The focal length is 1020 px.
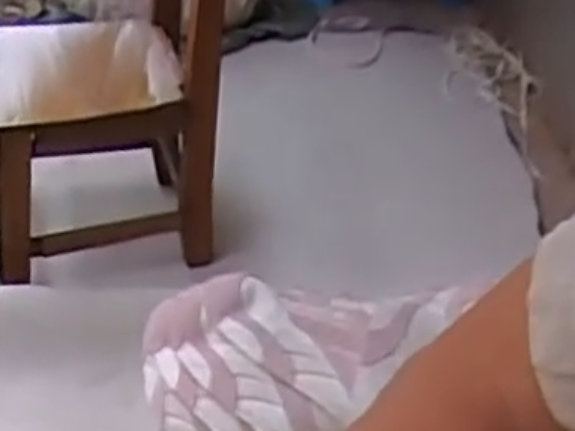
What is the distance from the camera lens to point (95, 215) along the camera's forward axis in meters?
1.60

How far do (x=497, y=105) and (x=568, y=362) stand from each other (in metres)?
1.52

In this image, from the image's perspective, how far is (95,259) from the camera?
1.33 metres

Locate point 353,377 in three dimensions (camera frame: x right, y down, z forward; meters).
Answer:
(0.053, 0.135, 0.865)

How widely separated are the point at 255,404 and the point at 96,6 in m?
1.34

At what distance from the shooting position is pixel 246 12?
201.4 cm

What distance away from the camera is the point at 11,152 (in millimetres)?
1186

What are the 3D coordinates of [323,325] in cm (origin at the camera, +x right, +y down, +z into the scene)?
(3.0, 9.9, 93.5)

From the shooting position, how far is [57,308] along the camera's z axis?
1.21m

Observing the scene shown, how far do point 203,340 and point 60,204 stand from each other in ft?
2.28

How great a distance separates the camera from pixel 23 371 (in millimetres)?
1147

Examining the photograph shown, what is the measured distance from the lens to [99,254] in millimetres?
1327

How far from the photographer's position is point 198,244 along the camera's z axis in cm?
134.4

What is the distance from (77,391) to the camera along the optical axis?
113.6 cm

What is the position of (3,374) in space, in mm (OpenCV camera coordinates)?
(-327, 184, 1140)

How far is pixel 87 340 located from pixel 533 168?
0.79 metres
